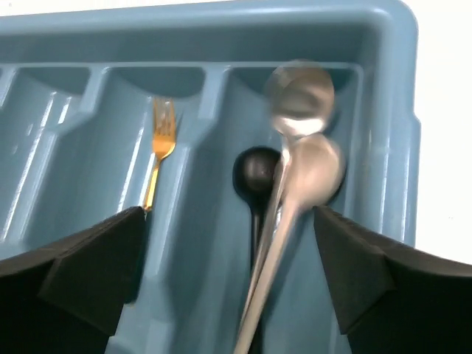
How far does the black spoon at (254,166) sit from the gripper fingertips (inches)? Roughly is fine.
3
How far does the gold fork sit from the gripper fingertips (inches)? Roughly is fine.
7
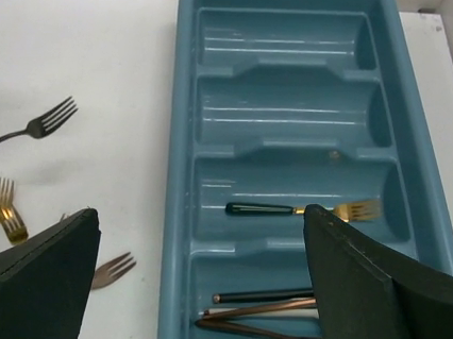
How far does the dark-handled utensil at (49,121) sit from the gripper fingertips (inches)? Roughly is fine.
14
How far does the dark green handle sit from the gripper fingertips (inches)? Roughly is fine.
15
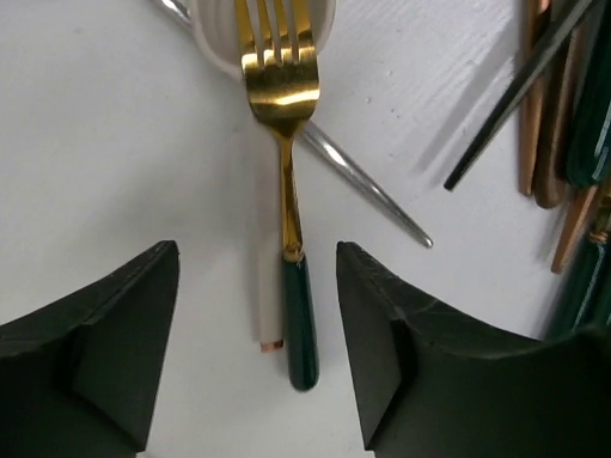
How far does the fork sit from the gripper fingertips (inches)? Roughly is fine.
2
